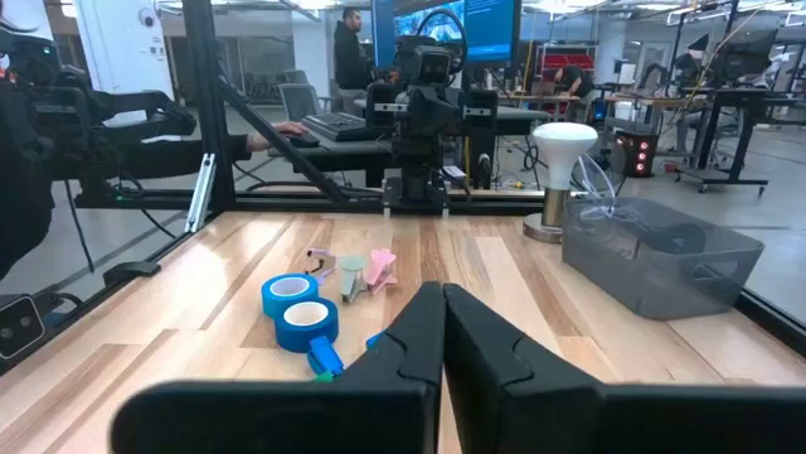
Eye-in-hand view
1. how much further forward from the gripper tips to the tape roll at (290, 289)
1. 629 mm
2. 313 mm
3. 443 mm
2
2. Does the blue clip at (323, 357) lie closer than 150 mm to the tips of the claw?
1. No
2. Yes
1
3. distance left right from fingers to the tape roll at (290, 289)?
1. 139 mm to the right
2. 139 mm to the left
2
